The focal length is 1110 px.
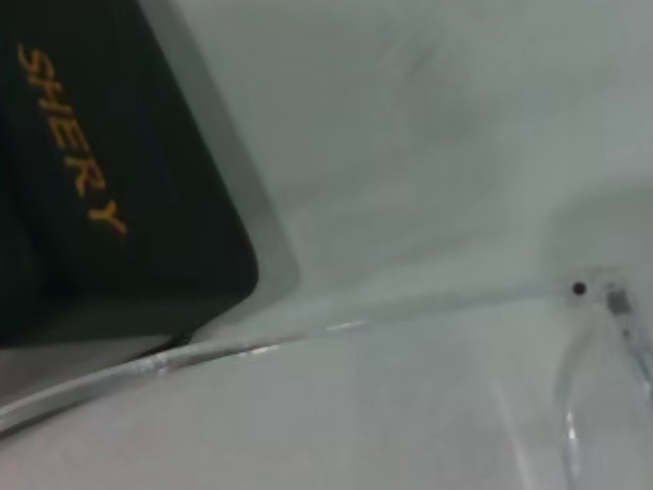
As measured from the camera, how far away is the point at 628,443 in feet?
0.712

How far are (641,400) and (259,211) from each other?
8.4 centimetres

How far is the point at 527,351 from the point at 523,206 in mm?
30

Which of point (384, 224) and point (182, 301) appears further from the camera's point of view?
point (384, 224)

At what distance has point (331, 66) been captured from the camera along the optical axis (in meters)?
0.232

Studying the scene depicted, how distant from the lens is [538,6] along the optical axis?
238 mm

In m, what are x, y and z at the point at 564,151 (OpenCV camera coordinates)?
(0.050, -0.020, 0.231)

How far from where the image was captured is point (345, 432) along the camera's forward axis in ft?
0.704

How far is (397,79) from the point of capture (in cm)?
23.2

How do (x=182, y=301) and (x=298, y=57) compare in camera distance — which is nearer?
(x=182, y=301)

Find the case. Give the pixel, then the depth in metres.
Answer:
(24, 101), 0.144 metres

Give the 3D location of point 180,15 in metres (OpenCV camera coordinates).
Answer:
(-0.031, -0.048, 0.233)

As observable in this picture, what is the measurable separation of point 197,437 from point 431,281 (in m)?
0.054

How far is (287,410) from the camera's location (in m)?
0.215

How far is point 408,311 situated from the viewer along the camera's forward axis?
22.1 cm

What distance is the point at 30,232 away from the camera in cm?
13.3

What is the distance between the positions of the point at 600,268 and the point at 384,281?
44mm

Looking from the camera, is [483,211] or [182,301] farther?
[483,211]
